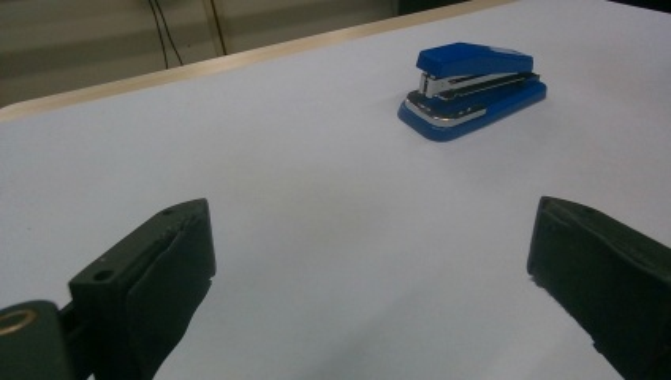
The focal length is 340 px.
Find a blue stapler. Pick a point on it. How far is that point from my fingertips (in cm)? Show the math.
Where the fingertips would meet: pixel (365, 213), depth ≈ 11.4 cm
Blue stapler: pixel (478, 83), depth ≈ 27.5 cm
Ahead = object depth - fingertip depth = 27.5 - 11.4 = 16.1 cm
Right of the fingertips ≈ 10.5 cm
Down from the fingertips ≈ -9.4 cm
Total distance = √(ahead² + right² + down²) = √(16.1² + 10.5² + (-9.4)²) = 21.4 cm
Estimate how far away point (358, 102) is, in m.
0.313
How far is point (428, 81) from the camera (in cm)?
25.6
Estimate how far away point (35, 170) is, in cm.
25.4
